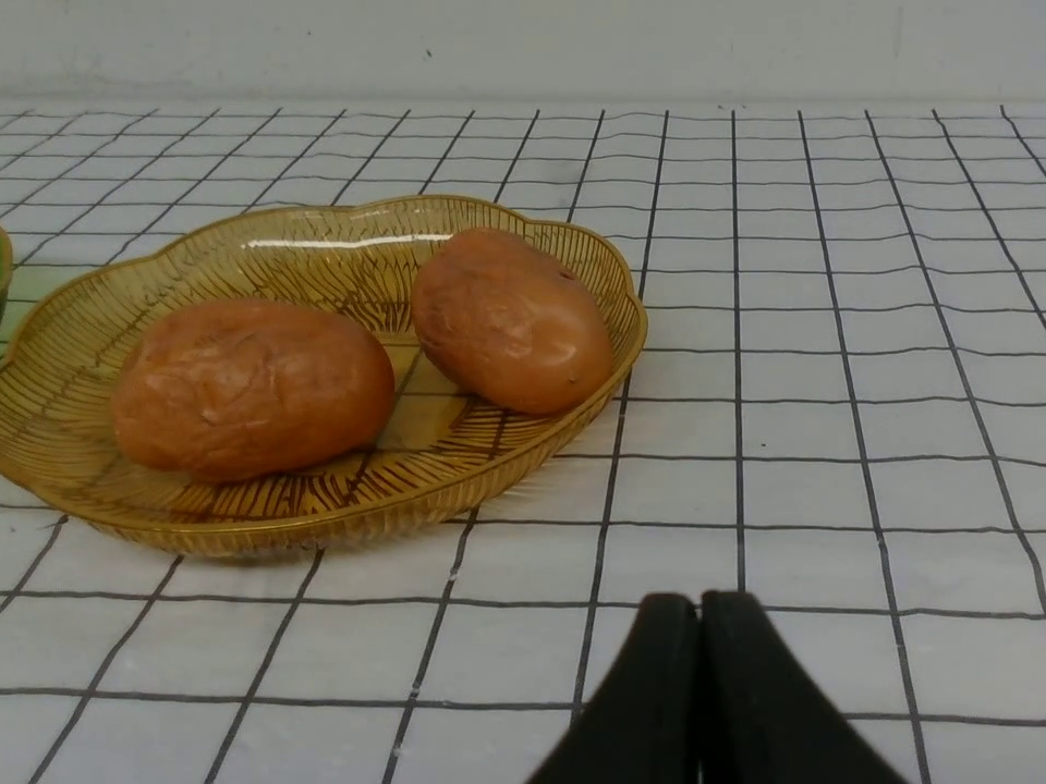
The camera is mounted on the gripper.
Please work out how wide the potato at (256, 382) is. 6.4cm.
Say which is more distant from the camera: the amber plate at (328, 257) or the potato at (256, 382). The amber plate.
